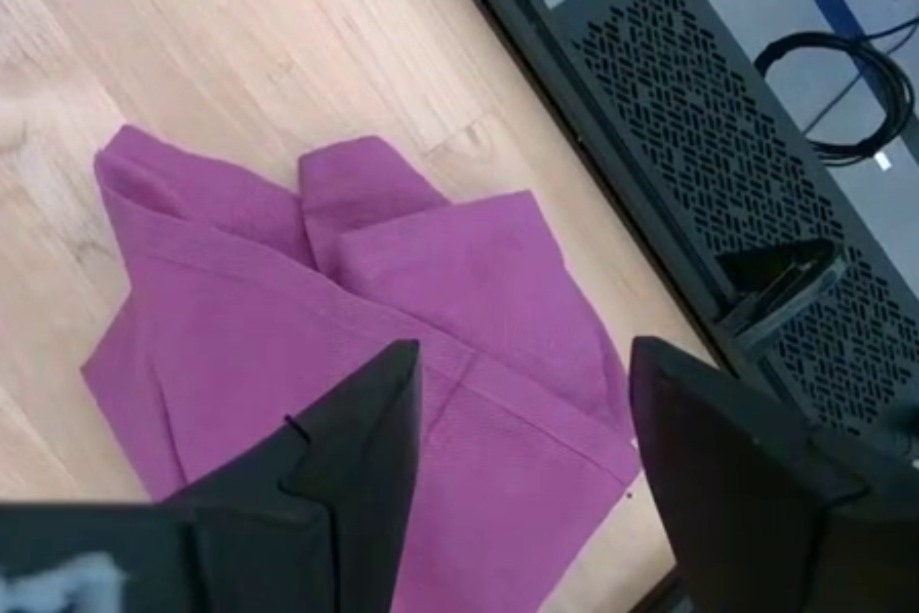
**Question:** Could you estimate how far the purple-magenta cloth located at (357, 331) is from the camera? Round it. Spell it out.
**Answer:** Twenty-five centimetres.

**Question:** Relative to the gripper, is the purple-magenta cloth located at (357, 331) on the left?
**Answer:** Yes.

